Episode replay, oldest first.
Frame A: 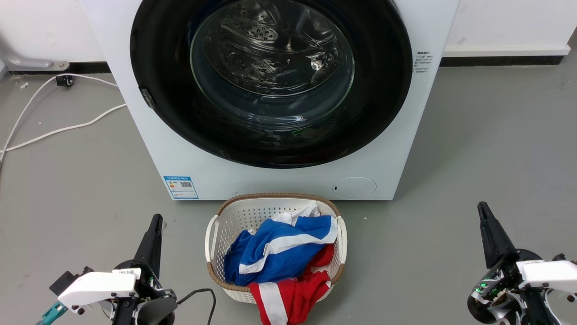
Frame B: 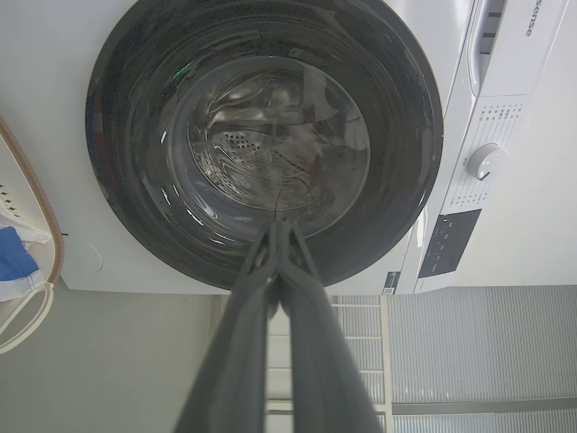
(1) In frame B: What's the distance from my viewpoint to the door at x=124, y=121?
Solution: The camera is 15.1 in from the door at x=124, y=121.
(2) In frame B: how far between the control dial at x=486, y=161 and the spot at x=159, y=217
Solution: 20.4 in
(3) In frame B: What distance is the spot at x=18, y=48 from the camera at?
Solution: I'd estimate 14.4 in.
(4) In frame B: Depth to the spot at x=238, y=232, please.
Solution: Approximately 21.4 in.
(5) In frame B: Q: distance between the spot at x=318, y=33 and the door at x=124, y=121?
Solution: My estimate is 10.7 in.
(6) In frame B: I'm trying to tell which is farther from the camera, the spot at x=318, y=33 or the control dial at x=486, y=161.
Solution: Looks like the control dial at x=486, y=161.
